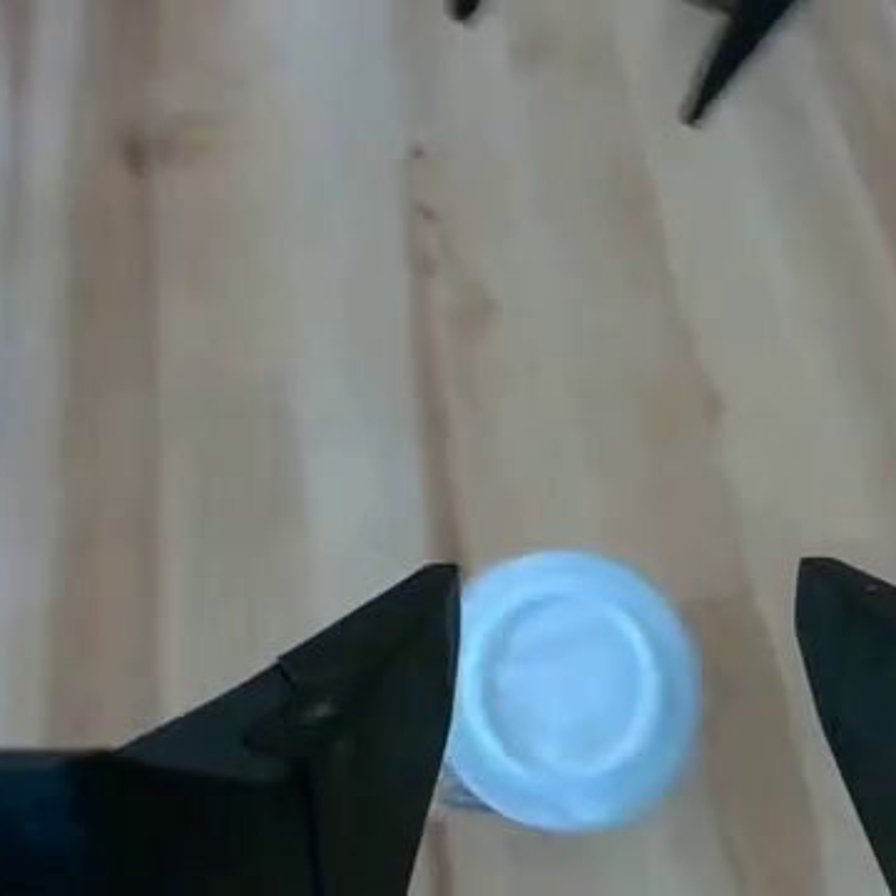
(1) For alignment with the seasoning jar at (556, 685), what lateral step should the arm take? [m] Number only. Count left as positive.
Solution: +0.009
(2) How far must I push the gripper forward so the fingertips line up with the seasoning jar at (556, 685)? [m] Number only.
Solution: 0.013
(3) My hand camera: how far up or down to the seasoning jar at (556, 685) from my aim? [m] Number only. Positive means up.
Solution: -0.024
